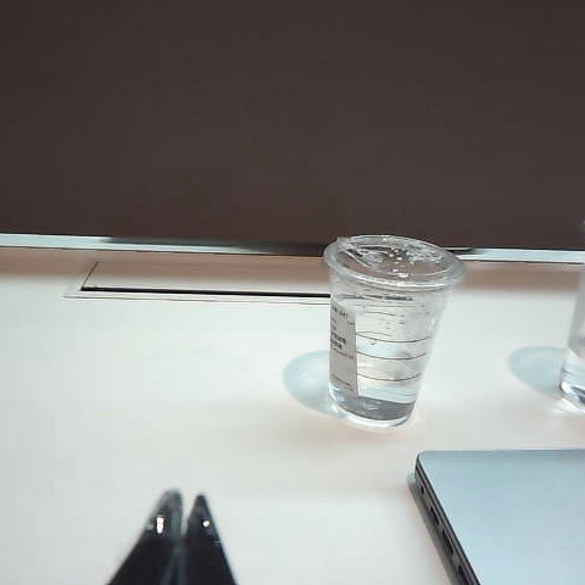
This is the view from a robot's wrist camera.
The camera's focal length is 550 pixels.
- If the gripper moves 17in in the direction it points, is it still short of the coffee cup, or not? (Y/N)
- N
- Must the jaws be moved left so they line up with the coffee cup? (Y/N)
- N
